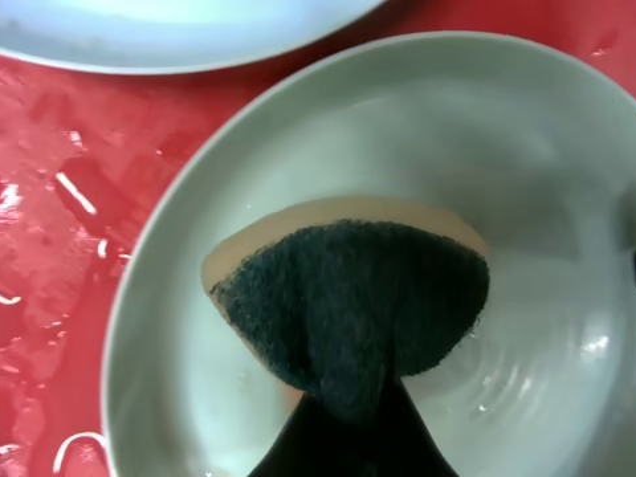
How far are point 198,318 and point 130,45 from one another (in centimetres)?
7.0

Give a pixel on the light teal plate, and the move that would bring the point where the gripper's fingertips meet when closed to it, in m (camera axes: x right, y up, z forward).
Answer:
(570, 172), offset (0.069, 0.054, 0.030)

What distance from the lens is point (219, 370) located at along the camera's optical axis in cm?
12.0

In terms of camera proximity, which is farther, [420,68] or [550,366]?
[550,366]

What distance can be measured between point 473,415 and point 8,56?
6.41 inches

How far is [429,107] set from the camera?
11.1cm

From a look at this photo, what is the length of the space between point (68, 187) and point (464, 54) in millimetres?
105

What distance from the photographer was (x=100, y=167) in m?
0.115

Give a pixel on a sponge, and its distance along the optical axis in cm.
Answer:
(351, 298), 8.2 cm

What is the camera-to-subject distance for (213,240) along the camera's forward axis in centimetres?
11.2

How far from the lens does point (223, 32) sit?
0.370 ft

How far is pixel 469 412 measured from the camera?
0.137m

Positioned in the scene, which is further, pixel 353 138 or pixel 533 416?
pixel 533 416

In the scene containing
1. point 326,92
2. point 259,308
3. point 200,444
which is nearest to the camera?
point 259,308

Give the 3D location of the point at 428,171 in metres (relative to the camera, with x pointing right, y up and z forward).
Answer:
(0.031, 0.019, 0.117)

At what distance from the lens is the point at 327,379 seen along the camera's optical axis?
8.2 centimetres

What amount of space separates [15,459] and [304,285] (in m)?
0.099

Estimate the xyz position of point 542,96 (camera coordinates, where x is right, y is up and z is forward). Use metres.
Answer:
(0.062, 0.040, 0.113)

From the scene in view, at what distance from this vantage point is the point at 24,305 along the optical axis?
0.382ft
